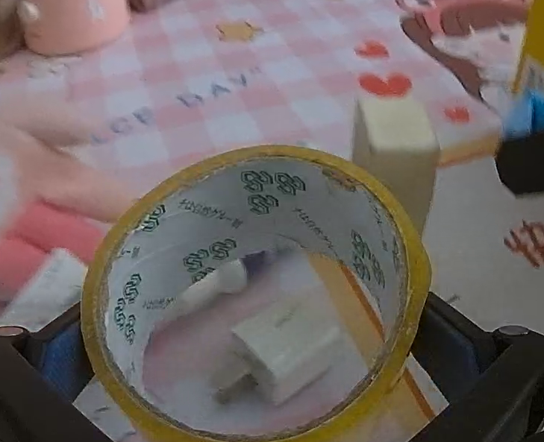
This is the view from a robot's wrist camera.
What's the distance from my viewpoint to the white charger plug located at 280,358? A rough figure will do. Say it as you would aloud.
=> seventeen centimetres
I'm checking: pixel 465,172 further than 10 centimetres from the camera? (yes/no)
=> yes
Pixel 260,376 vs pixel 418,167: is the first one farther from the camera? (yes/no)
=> no
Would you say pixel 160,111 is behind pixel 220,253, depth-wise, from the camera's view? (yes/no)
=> yes
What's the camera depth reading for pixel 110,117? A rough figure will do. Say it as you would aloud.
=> thirty-two centimetres
